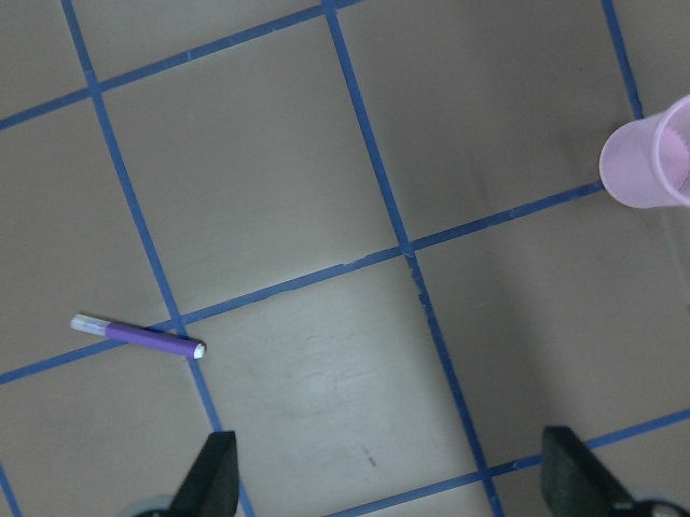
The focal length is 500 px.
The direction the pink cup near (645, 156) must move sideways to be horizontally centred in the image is left.
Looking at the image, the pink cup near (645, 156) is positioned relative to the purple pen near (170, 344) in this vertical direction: up.
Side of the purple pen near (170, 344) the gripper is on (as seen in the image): right
